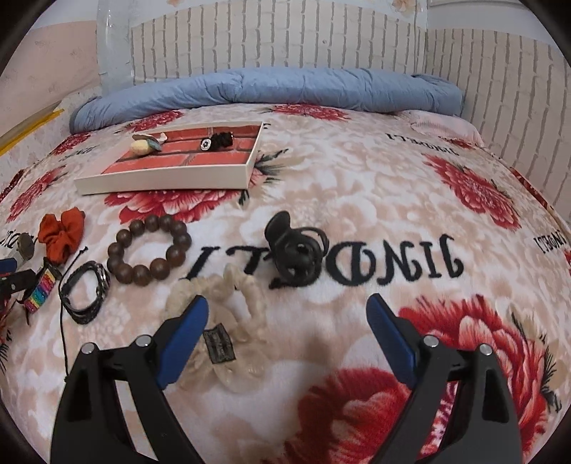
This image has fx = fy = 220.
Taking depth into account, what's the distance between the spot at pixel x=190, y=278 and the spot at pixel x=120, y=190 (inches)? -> 9.1 in
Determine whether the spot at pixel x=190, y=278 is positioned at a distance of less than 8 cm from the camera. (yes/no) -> no
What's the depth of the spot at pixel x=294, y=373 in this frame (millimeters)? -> 116 mm
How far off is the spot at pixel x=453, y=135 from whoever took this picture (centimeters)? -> 64.0 cm
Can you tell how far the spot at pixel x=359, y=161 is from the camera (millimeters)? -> 351 mm
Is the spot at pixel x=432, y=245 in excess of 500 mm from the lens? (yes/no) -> no
